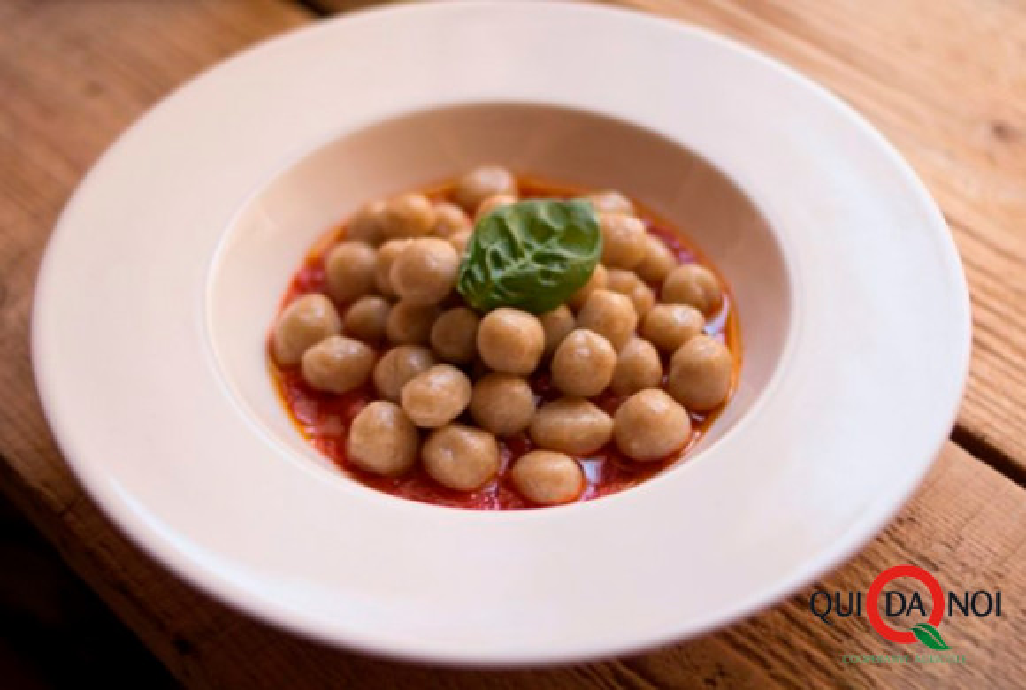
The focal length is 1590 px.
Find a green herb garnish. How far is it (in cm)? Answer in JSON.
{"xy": [531, 255], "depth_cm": 44.7}
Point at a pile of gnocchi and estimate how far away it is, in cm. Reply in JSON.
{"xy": [513, 345], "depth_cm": 44.0}
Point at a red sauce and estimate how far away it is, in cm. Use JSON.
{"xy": [499, 492], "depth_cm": 43.8}
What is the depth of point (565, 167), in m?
0.523
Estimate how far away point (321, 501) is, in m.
0.394
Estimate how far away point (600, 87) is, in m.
0.510
